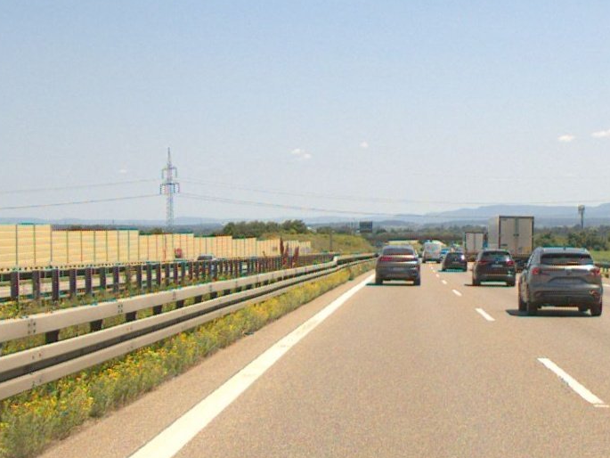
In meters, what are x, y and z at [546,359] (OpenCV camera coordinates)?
(3.35, 1.73, 19.74)

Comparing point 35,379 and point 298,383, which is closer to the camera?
point 35,379

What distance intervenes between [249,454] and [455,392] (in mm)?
4767

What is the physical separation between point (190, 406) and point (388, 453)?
3.51 meters

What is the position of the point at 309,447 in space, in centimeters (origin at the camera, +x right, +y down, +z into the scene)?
(4, 159, 1101)

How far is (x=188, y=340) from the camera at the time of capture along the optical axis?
18636 mm

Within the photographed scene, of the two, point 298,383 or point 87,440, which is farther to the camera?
point 298,383

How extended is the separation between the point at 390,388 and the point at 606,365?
4.23 m

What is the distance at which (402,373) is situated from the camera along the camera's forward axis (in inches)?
691

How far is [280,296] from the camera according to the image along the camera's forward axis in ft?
108

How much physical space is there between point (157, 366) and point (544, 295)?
1838cm

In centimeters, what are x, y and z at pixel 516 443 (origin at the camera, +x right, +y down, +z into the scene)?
(168, 162, 1131)

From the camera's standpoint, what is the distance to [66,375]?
43.1 feet

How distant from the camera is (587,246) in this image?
33.3m

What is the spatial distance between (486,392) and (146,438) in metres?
4.88

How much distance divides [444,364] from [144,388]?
191 inches

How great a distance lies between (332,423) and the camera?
1258 cm

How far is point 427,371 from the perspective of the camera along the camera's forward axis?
17.8 meters

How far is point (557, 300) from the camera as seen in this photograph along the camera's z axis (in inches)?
1300

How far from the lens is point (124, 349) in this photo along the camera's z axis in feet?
50.6
